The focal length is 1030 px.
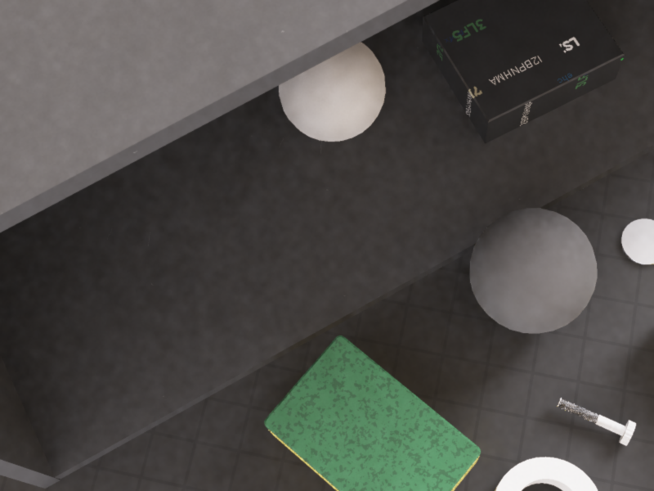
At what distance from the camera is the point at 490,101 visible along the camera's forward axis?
21.29 inches

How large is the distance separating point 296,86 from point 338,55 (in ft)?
0.087

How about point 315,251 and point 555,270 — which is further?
point 315,251

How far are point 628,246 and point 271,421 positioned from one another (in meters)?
0.209

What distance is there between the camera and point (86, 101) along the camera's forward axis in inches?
11.35

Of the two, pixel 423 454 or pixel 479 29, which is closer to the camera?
pixel 423 454

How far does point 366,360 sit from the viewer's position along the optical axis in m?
0.509

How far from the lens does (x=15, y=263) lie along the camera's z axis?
563mm

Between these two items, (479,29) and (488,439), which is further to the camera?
(479,29)

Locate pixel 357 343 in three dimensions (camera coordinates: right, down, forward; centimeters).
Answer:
(1.6, 5.1, 54.2)

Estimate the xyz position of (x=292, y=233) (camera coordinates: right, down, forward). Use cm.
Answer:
(-1.9, -0.6, 55.6)

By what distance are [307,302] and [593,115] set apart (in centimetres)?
18.6

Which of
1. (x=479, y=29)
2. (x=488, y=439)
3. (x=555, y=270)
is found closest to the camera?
(x=555, y=270)

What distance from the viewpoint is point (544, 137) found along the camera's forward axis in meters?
0.562

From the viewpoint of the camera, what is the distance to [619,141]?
55.8cm

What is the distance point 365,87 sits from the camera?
0.528 metres

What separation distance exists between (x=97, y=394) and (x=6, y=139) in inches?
10.73

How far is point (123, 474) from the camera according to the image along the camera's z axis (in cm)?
53.0

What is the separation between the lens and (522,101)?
1.769 ft

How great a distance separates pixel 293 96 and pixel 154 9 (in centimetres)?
23.8

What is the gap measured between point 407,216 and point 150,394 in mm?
164

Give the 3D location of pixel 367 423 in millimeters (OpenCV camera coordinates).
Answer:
(20, 86, 499)

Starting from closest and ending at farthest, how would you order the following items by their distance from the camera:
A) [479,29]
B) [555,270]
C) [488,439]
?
[555,270] → [488,439] → [479,29]
